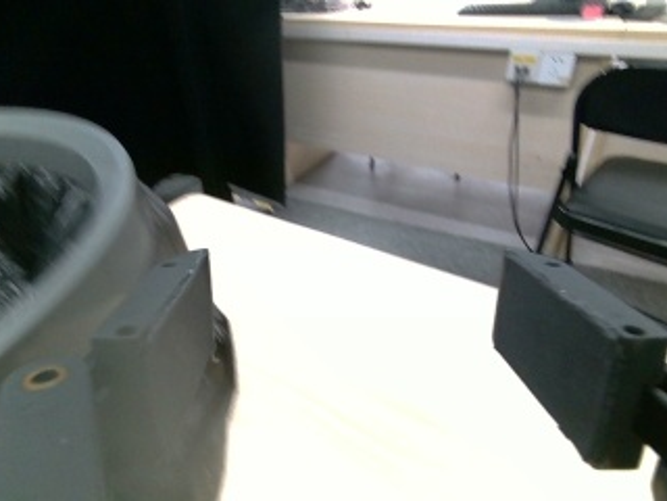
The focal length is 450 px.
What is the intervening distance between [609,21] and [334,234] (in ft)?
3.604

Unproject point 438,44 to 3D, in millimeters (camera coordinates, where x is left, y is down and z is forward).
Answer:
(-336, -657, 1457)

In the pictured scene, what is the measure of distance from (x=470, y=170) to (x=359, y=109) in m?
0.476

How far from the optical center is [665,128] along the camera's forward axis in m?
0.925

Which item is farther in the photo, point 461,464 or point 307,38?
point 307,38

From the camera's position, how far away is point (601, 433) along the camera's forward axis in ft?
0.241

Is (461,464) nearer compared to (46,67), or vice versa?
(461,464)

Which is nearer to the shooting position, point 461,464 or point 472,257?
point 461,464

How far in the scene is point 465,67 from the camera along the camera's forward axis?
1461mm

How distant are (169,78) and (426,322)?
1.504m

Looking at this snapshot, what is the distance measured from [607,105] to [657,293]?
2.656ft

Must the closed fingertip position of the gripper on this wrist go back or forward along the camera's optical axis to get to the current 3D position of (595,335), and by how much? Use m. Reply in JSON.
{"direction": "back", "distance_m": 0.039}

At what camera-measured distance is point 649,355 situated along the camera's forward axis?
0.068m

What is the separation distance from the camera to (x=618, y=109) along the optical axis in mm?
953

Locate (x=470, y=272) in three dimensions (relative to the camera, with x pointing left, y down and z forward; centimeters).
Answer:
(-47.3, 7.6, 159.5)

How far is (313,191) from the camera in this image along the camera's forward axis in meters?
2.132

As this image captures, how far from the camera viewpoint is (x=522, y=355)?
96 millimetres

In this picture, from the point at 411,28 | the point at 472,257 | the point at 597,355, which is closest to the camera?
the point at 597,355

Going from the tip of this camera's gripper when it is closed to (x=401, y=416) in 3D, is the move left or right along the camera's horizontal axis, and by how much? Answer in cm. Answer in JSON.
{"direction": "right", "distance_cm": 5.4}

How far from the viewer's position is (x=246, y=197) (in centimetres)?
182.0

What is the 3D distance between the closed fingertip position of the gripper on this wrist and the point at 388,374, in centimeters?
33.5

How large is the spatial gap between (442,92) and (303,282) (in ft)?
4.037

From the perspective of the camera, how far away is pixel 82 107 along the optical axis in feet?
4.585

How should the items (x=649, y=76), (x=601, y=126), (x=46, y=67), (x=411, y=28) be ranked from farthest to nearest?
(x=411, y=28)
(x=46, y=67)
(x=601, y=126)
(x=649, y=76)

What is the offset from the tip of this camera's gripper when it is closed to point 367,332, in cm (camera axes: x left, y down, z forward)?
(-3.1, 7.9, 35.7)

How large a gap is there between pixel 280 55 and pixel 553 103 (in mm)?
837

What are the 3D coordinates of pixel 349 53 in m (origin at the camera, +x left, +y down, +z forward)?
(-0.056, -0.717, 1.646)
